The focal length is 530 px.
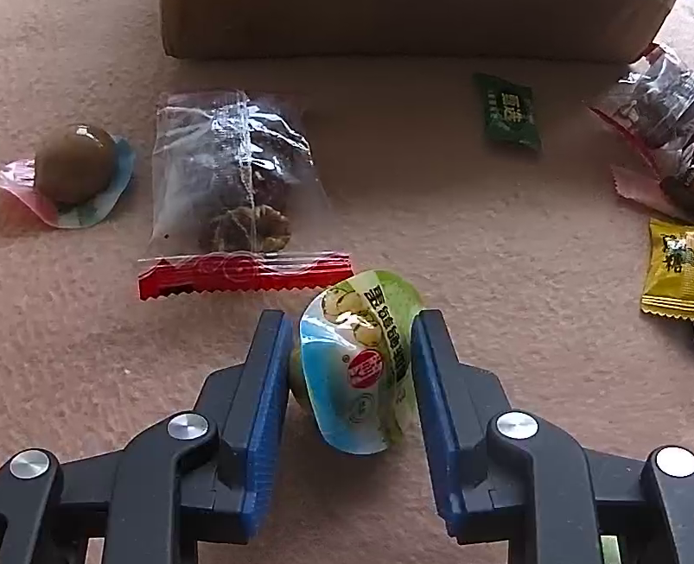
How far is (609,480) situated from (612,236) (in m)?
0.129

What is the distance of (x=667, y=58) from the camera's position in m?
0.191

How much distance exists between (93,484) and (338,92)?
16.5 cm

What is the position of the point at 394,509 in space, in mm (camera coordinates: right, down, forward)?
(11, 56, 121)

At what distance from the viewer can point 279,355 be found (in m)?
0.107

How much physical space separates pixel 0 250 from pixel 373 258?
114mm

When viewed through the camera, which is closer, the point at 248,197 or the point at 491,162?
the point at 248,197

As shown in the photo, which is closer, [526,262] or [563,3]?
[526,262]

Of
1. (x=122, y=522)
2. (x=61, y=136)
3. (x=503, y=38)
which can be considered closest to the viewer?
(x=122, y=522)

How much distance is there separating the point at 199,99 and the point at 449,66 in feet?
0.390

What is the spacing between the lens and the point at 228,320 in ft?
0.457

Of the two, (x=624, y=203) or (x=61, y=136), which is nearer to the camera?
(x=61, y=136)

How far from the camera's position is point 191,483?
0.249ft

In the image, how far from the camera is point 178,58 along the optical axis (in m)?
0.187

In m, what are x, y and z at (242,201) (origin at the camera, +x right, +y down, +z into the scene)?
(-0.027, -0.020, 0.135)

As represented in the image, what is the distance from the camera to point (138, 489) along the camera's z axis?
0.226ft

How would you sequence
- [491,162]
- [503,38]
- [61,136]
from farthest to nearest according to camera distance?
[503,38]
[491,162]
[61,136]

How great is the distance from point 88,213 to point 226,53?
8.7 cm

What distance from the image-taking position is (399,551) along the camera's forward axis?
0.379 ft

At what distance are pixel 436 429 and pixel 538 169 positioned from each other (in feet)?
0.443

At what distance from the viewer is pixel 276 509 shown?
0.117 metres

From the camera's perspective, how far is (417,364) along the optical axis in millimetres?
111

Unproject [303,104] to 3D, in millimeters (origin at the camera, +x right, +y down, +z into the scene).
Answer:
(-16, -65, 188)
